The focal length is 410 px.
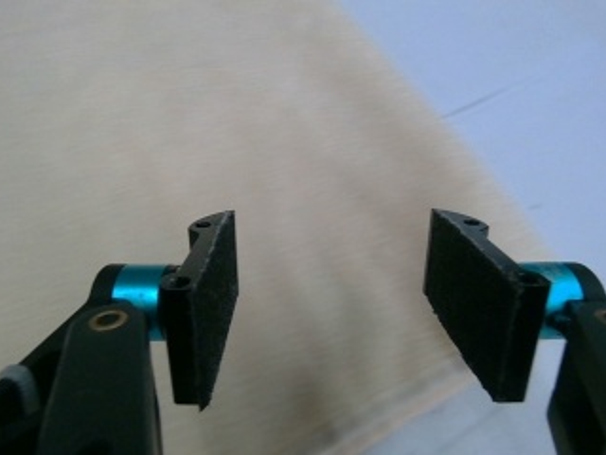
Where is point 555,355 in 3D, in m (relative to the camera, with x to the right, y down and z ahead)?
(0.091, 0.046, 0.151)

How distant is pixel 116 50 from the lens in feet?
0.714

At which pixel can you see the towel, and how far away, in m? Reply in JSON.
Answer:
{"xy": [124, 122], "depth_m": 0.194}

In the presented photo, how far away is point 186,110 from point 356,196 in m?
0.093

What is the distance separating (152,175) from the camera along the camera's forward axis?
180 mm

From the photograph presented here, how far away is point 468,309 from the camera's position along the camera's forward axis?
86mm

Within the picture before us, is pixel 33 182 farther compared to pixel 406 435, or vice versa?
pixel 33 182

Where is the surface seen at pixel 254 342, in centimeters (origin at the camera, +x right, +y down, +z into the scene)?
(-1.7, 4.1, 14.8)

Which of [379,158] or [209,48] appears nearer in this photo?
[379,158]

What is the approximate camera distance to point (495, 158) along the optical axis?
193 mm

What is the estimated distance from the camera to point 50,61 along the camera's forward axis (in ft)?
0.696

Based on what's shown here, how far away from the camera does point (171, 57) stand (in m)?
0.216

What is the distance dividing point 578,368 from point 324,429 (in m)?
0.092

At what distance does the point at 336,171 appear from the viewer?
0.185 metres

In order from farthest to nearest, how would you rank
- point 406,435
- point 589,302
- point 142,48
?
1. point 142,48
2. point 406,435
3. point 589,302

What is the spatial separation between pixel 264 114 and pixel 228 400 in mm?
129

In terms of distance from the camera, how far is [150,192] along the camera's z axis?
6.92 inches

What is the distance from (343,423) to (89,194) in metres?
0.137
